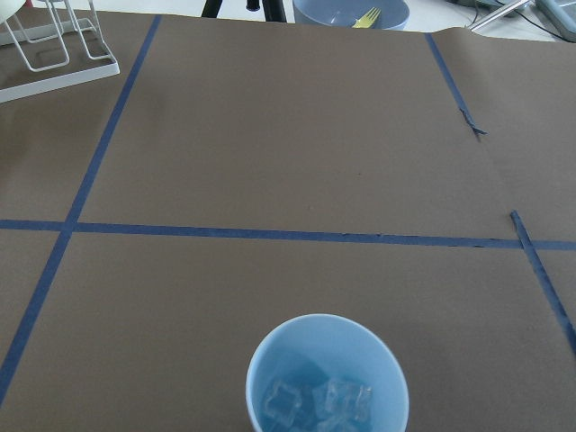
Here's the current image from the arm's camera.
Between the point at (338, 268) and the point at (83, 154), the one closer to the camera is the point at (338, 268).
distance from the point at (281, 77) to the point at (461, 141) is roughly 22.8 cm
The point at (461, 141) has a depth from the camera of 46.5 cm.
Depth-wise, of the point at (338, 400) and the point at (281, 77), the nearer is the point at (338, 400).
The estimated distance from the point at (338, 400) to the point at (277, 105) is 33.7 cm.
Taking depth into account, the point at (338, 268) and the point at (83, 154) are 27.2 cm apart.
Seen from the camera, the point at (182, 103) lies at a depth of 47.3 cm.
